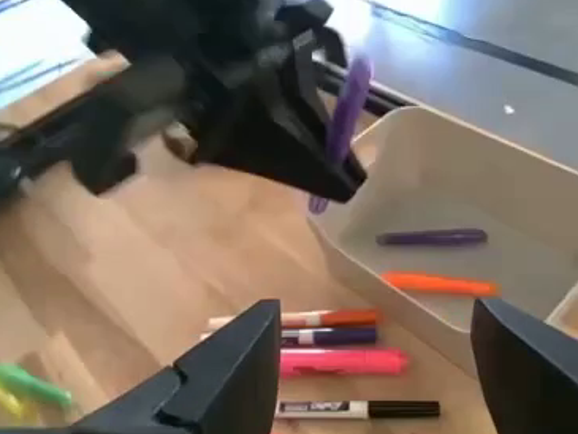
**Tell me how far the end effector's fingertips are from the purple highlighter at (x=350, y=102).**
Approximately 13.3 centimetres.

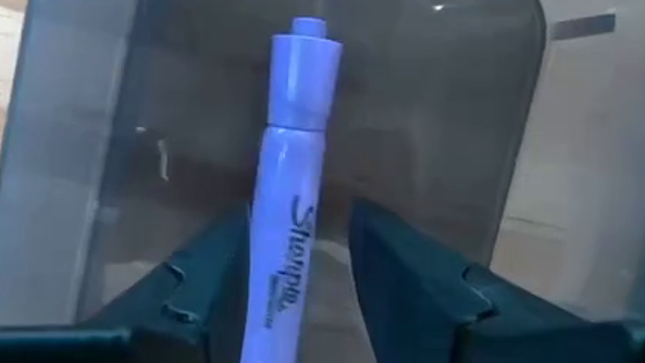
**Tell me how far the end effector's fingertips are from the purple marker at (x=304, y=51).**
Approximately 4.0 centimetres.

